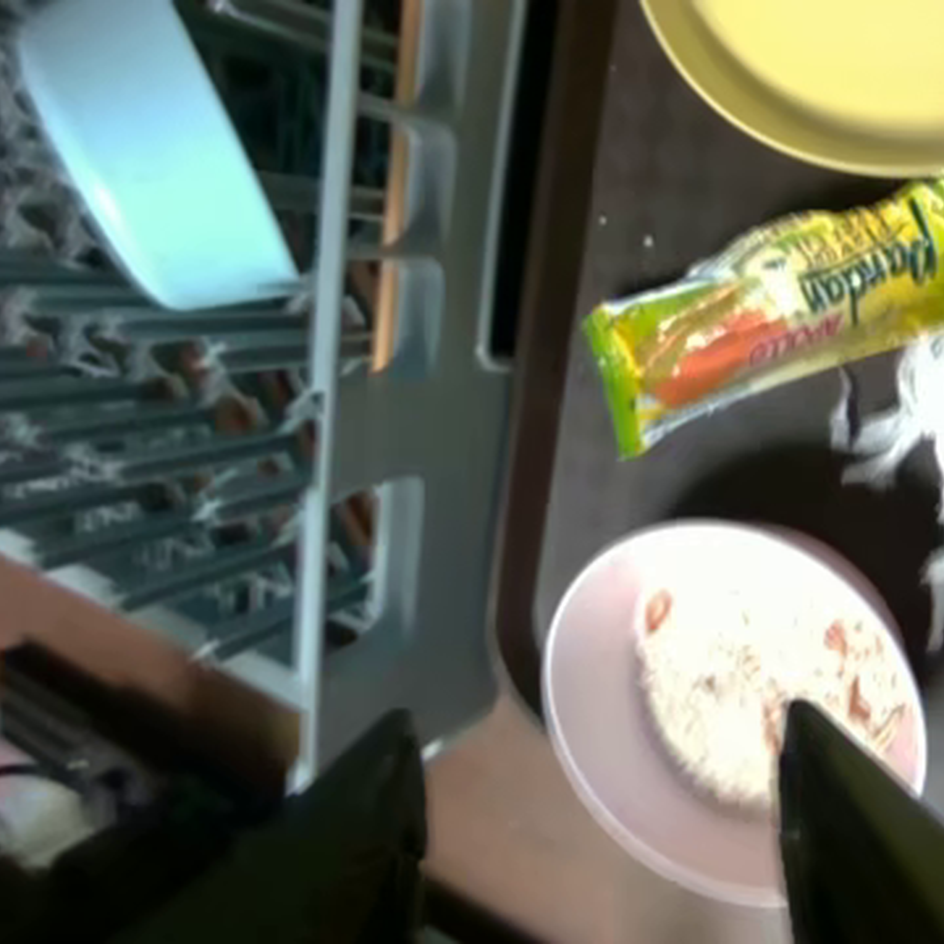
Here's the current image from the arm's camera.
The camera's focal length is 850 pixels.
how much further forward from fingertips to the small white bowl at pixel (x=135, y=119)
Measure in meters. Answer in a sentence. The approach depth from the fingertips to the small white bowl at pixel (x=135, y=119) is about 0.192 m.
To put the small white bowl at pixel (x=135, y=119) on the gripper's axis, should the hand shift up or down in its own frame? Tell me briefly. Shift up.
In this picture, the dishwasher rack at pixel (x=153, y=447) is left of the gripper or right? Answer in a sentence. The side of the gripper that the dishwasher rack at pixel (x=153, y=447) is on is the left.
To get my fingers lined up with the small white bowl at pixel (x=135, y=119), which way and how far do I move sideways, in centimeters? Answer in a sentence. The lateral offset of the small white bowl at pixel (x=135, y=119) from the gripper fingertips is 13.2 cm to the left.
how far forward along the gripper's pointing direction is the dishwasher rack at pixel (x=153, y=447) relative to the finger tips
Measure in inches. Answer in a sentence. Ignoring sideways offset, the dishwasher rack at pixel (x=153, y=447) is ahead of the fingertips along the approach axis by 11.6 in.
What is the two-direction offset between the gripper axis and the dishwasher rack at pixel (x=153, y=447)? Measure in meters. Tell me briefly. Go 0.206 m to the left and 0.086 m down.
